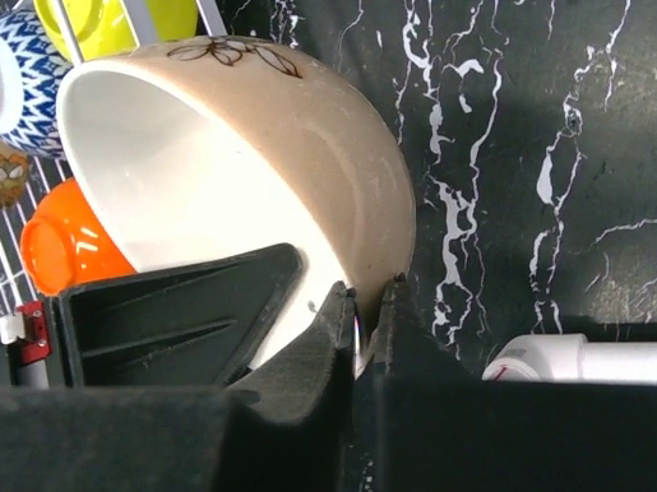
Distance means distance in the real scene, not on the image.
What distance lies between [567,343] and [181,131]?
0.217 metres

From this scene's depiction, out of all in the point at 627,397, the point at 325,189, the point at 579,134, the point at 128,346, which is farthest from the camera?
the point at 579,134

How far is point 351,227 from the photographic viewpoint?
0.131 meters

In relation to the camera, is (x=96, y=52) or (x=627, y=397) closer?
(x=627, y=397)

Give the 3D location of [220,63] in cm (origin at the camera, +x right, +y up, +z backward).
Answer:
(-2.6, 4.5, -13.8)

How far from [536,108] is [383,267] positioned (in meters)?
0.193

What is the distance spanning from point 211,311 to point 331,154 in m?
0.095

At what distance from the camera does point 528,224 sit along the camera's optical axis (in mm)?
301

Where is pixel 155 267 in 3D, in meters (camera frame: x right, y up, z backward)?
(-0.061, -0.007, -0.206)

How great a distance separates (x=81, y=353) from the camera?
191 millimetres

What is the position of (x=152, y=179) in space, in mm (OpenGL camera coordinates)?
(-57, 22, -191)

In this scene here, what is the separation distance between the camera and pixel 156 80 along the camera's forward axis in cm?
13.3

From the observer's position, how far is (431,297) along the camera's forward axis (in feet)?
1.142

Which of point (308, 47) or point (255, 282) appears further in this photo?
point (308, 47)

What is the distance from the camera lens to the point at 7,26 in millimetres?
405

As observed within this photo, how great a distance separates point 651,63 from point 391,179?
0.612ft

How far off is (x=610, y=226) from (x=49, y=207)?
1.192ft

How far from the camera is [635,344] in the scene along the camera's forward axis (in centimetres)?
26.3

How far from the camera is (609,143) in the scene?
0.876 feet

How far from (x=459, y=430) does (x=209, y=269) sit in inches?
7.12

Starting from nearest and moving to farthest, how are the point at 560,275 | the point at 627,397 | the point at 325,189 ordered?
the point at 627,397 → the point at 325,189 → the point at 560,275

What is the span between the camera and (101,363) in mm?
195

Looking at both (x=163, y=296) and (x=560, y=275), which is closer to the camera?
(x=163, y=296)
